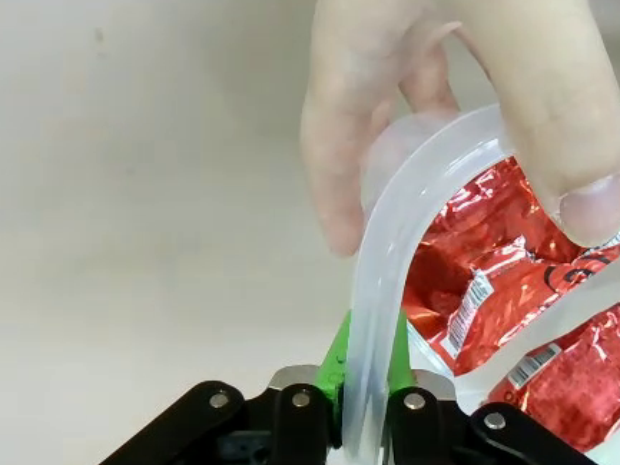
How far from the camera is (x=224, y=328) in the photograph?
0.384m

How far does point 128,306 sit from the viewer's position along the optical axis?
14.48 inches

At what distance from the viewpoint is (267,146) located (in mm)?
337

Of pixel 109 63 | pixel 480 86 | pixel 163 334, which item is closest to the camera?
pixel 109 63

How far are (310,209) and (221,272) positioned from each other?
0.256 ft

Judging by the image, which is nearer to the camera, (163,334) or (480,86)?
(480,86)

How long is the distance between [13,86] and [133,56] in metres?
0.088

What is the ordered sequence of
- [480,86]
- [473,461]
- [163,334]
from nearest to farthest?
[473,461] → [480,86] → [163,334]

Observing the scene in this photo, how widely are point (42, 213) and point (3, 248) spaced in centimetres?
4.6

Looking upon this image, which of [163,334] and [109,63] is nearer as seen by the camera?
[109,63]

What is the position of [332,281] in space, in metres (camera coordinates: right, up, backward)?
(0.017, -0.036, -0.380)

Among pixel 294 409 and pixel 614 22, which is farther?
pixel 614 22

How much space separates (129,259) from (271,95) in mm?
152

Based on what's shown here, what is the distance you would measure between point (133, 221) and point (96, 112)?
0.257 ft

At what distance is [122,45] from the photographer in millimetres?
300

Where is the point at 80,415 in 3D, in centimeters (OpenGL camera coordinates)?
(-19.9, -15.9, -40.2)

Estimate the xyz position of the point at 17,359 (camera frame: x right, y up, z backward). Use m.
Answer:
(-0.242, -0.106, -0.375)

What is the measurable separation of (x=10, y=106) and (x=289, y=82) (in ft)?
0.625

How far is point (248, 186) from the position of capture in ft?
1.134

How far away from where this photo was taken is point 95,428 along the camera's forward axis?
408mm

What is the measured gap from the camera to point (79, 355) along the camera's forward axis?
37.9cm

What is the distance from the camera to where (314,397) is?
0.110 metres

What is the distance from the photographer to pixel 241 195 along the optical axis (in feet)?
1.139
